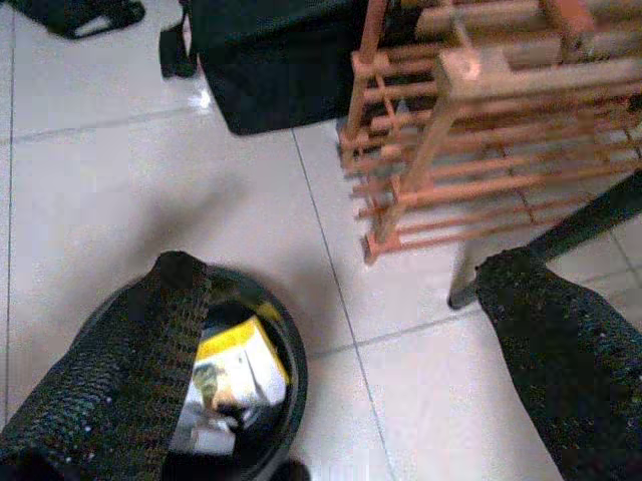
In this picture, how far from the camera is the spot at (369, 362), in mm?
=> ~615 mm
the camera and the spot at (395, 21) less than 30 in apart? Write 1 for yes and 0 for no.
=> 1
